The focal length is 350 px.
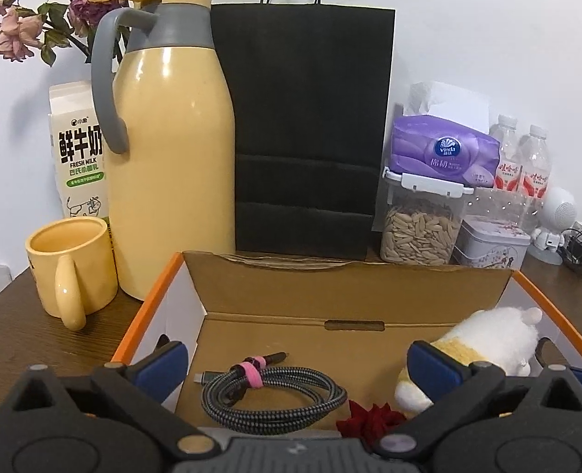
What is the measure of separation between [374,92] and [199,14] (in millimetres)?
215

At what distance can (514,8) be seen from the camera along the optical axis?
1.271ft

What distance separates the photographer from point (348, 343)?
0.970ft

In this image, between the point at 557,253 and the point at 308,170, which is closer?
the point at 308,170

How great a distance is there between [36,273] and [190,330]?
17.4cm

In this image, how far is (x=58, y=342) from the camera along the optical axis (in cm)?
26.2

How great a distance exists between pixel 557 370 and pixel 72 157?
472 millimetres

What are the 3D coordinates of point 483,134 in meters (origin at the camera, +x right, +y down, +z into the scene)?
(0.235, -0.130, 0.364)

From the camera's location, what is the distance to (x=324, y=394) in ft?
0.73

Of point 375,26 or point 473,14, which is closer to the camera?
point 375,26

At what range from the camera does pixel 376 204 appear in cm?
46.5

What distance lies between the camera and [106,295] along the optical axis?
0.32 m

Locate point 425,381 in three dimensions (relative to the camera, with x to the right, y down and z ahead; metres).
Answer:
(0.051, 0.054, 0.114)

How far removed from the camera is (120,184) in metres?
0.29

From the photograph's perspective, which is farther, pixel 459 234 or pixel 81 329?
pixel 459 234

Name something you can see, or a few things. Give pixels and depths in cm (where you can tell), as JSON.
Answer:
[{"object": "coiled cable", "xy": [271, 394]}, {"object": "table", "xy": [24, 343], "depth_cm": 25.0}, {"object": "paper bag", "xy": [306, 135], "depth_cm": 40.8}, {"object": "plush toy", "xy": [476, 348], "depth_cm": 18.3}, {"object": "tin", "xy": [493, 246], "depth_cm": 42.0}, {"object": "thermos jug", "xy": [172, 158], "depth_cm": 28.6}]

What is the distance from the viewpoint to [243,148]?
1.384ft

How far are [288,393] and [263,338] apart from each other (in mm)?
68
